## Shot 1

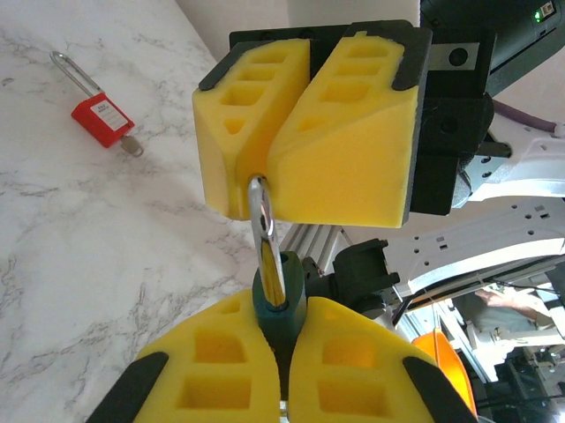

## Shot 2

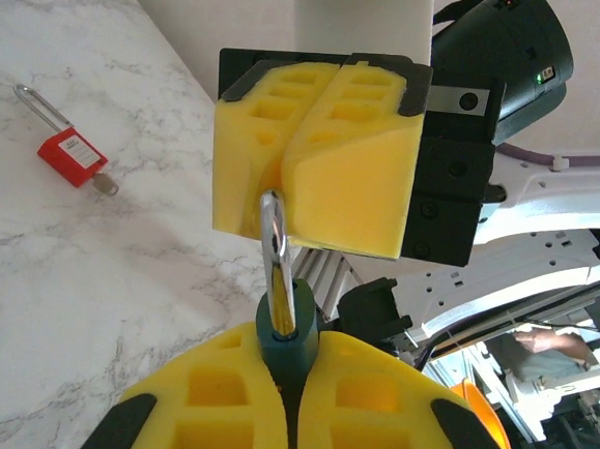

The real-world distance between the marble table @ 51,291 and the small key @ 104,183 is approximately 124 millimetres.
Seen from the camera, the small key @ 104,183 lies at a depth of 384 millimetres.
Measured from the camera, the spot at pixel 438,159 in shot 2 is 143 millimetres away.
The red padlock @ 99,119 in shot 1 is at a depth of 336 millimetres.
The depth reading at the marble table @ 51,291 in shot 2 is 298 millimetres.
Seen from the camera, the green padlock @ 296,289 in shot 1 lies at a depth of 77 millimetres.
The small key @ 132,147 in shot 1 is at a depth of 367 millimetres.
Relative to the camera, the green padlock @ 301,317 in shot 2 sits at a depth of 77 millimetres.
